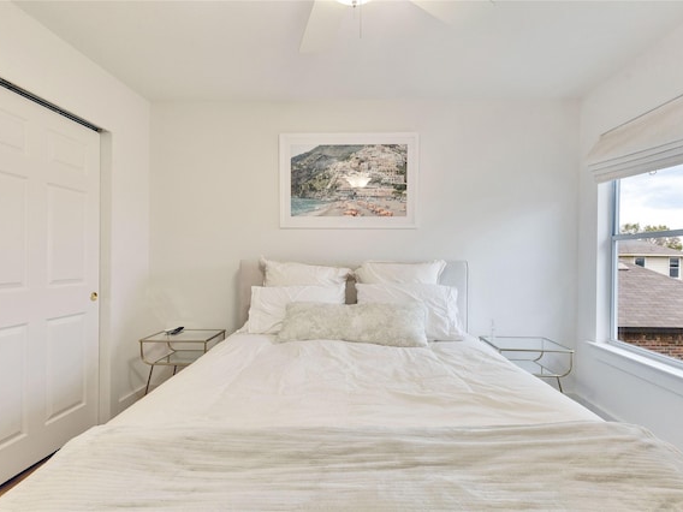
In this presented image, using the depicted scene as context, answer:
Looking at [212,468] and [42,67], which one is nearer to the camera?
[212,468]

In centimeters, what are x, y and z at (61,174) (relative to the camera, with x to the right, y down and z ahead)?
(-173, -50, 211)

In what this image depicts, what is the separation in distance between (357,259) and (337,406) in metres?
1.68

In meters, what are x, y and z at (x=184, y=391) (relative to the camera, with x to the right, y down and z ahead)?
(-0.62, 0.54, 1.34)

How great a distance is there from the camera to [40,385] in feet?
6.49

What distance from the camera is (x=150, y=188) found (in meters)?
2.86

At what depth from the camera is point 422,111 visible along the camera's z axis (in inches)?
108

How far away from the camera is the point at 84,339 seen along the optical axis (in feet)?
7.57

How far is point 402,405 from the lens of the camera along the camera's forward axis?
122cm

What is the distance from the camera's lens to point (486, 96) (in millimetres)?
2653

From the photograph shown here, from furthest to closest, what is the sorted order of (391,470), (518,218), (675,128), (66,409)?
(518,218)
(66,409)
(675,128)
(391,470)

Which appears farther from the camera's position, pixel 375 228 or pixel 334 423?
pixel 375 228

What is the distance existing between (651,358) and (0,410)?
12.4ft

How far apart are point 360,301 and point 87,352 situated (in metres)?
1.90

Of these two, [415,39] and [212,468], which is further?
[415,39]

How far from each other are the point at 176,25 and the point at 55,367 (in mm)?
2138

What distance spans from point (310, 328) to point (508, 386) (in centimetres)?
111

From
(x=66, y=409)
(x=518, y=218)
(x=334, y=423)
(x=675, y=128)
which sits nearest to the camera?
(x=334, y=423)

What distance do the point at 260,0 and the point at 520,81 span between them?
72.4 inches

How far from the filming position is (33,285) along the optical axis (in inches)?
75.7

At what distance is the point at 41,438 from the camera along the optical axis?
1.98 m

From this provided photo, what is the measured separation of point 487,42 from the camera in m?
1.98

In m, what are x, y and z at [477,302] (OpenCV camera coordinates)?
(1.13, 0.38, 2.74)
